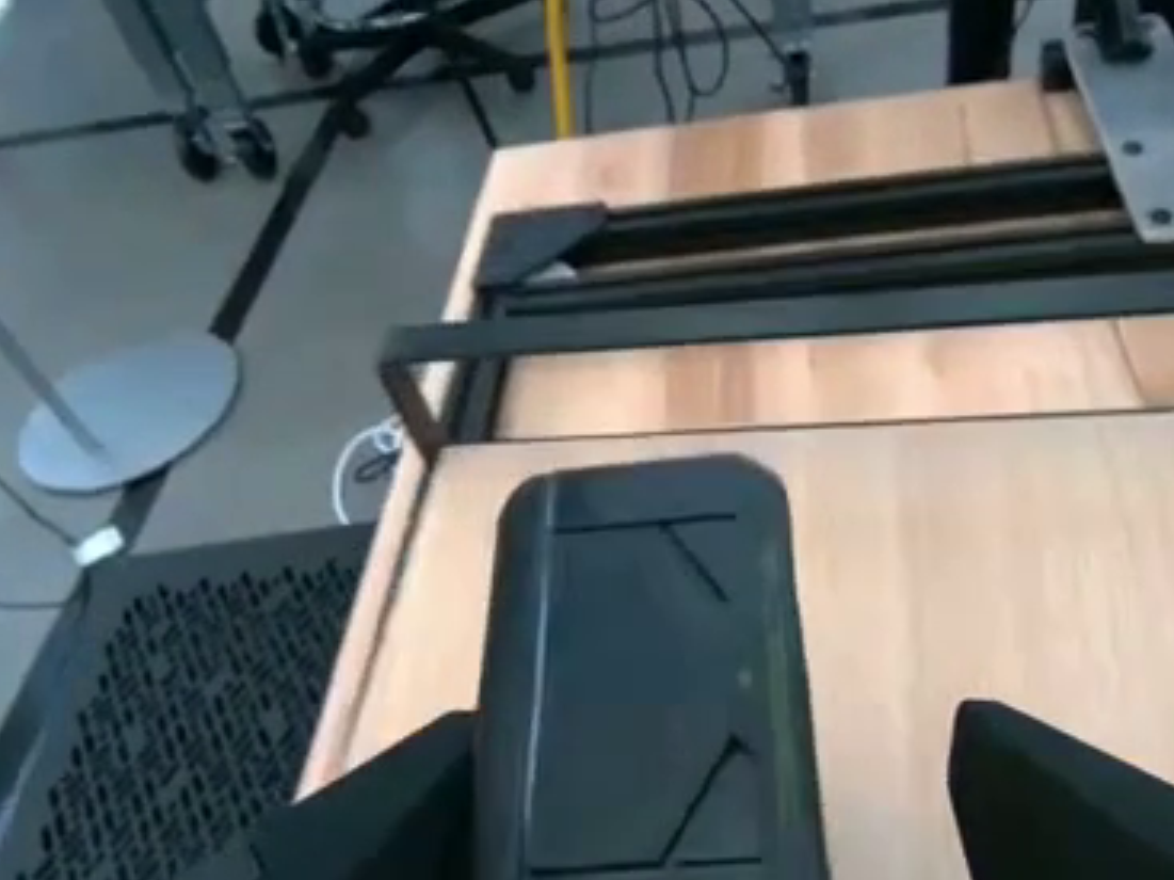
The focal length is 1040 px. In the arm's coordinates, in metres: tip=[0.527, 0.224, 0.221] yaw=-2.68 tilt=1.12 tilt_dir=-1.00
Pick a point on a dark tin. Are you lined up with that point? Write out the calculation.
Dark tin: pixel (650, 740)
Going straight down, the gripper lands at: (738, 754)
Gap right in the image ≈ -0.005 m
Gap up in the image ≈ -0.012 m
Image right, in the arm's axes = (cos(yaw), sin(yaw)) = (cos(-2.68), sin(-2.68)) = (-0.895, -0.445)
Image up, in the arm's axes = (-sin(yaw), cos(yaw)) = (0.445, -0.895)
Move = gap right · image right + gap up · image up = -0.005 · (-0.895, -0.445) + (-0.012) · (0.445, -0.895) = (-0.001, 0.013) m
New position = tip + move = (0.527, 0.224) + (-0.001, 0.013) = (0.526, 0.237) m
Distance to move = √((-0.001)² + 0.013²) = 0.013 m
Lined up (within 0.02 m)? 0.013 < 0.02, so yes
